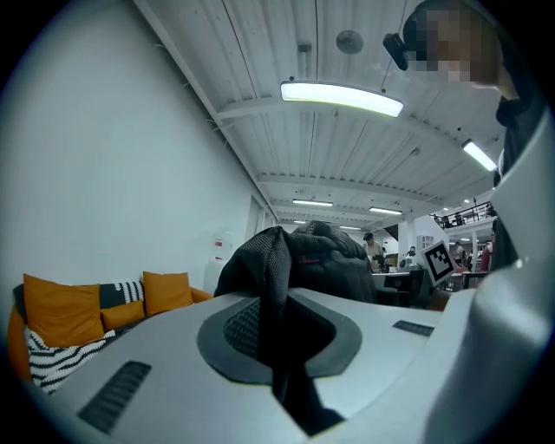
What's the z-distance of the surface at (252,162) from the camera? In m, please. The camera is 2.791 m from the surface at (252,162).
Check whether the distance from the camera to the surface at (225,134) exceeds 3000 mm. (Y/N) N
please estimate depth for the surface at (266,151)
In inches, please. It's roughly 94.7 in from the lens.
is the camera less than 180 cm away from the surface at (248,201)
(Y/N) N
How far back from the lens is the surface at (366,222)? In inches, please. That's 200.9 in.
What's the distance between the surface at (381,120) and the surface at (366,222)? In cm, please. Straight line: 500.3 cm.
